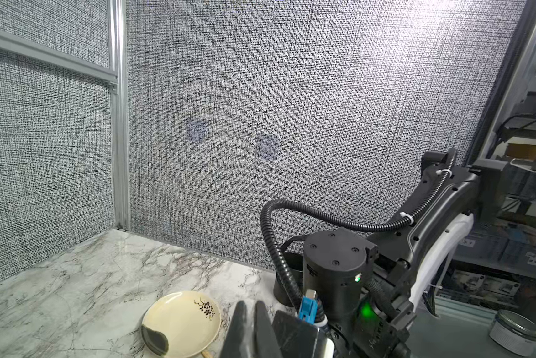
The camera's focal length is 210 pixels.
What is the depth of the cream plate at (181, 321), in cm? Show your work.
Actual size ~ 14.2 cm
Edge pixels: (141, 332), (220, 318)
Apparent size = sqrt((220 - 141)**2 + (332 - 318)**2) = 80 px
Distance = focal length * actual size / apparent size = 210 * 14.2 / 80 = 37.3 cm
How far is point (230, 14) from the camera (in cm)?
55.6
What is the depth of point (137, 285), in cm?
47.2
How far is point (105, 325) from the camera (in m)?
0.38
